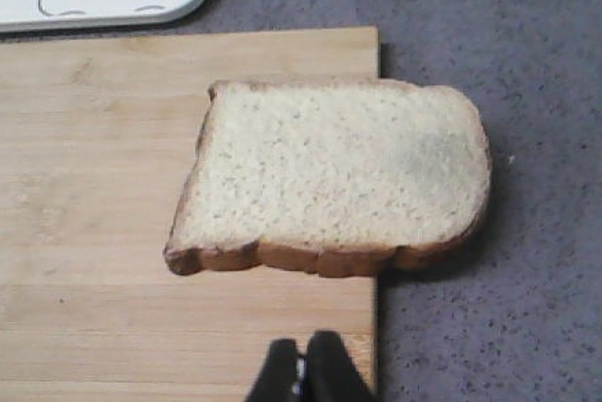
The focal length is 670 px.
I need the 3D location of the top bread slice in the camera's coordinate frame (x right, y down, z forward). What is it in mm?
(15, -11, 303)
